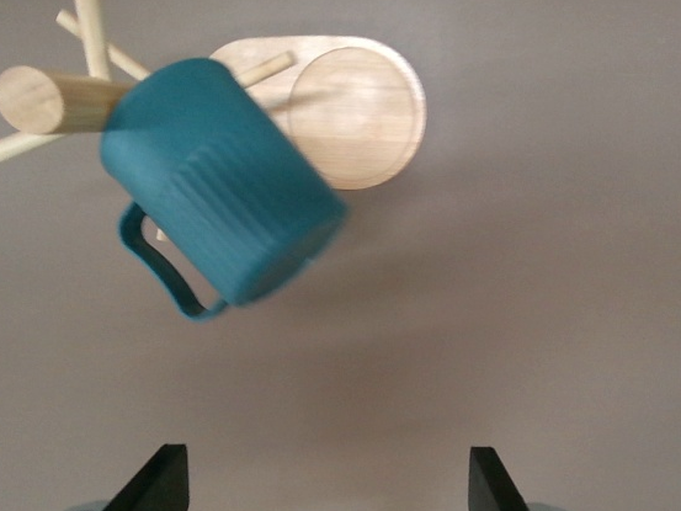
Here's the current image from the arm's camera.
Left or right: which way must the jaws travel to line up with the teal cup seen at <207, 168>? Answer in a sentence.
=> Aligning the TCP with the teal cup seen at <207, 168> requires a shift to the left.
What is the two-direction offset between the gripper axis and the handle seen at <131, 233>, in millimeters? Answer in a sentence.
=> The alignment correction needed for the handle seen at <131, 233> in the tool frame is 118mm left and 76mm up.
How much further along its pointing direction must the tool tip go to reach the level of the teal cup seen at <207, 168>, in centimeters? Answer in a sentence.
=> The axial distance from the jaws to the teal cup seen at <207, 168> is 5.0cm.
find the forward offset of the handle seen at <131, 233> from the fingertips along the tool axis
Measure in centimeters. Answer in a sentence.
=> To be level with the handle seen at <131, 233>, the gripper must still advance 10.7cm.
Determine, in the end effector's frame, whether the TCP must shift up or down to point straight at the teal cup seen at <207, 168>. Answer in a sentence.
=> To aim directly at the teal cup seen at <207, 168>, the end effector must shift, in its own frame, up.
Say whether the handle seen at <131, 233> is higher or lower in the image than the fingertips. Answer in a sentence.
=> In the image, the handle seen at <131, 233> appears higher than the fingertips.
